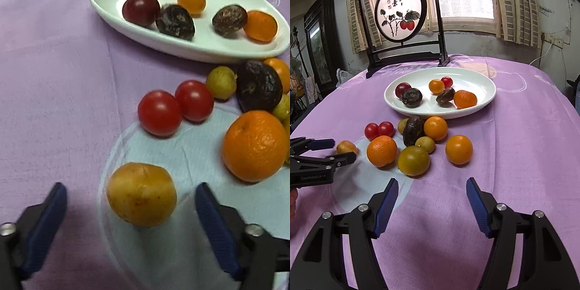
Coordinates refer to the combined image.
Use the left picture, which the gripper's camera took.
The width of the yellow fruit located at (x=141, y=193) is 3.6 cm.
